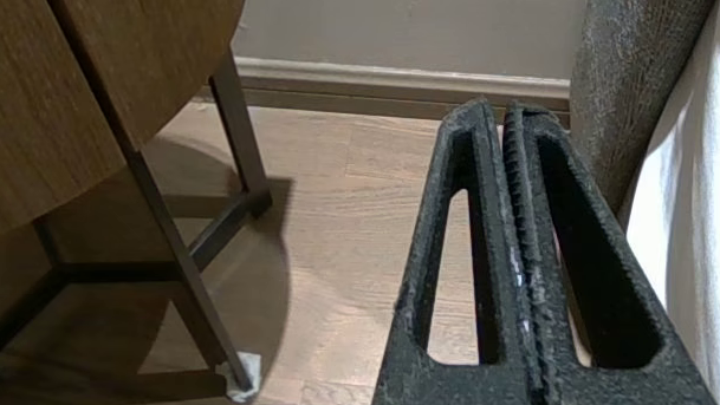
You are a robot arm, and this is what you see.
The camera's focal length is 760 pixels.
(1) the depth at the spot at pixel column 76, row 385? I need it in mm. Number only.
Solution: 1151
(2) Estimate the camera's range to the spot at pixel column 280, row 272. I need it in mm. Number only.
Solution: 1233
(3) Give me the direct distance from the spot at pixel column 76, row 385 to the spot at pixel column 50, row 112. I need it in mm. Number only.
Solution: 850
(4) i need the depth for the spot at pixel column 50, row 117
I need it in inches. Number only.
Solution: 15.8
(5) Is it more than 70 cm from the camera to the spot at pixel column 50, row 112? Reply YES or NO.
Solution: NO
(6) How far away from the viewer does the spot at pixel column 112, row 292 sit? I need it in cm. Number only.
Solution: 122.1
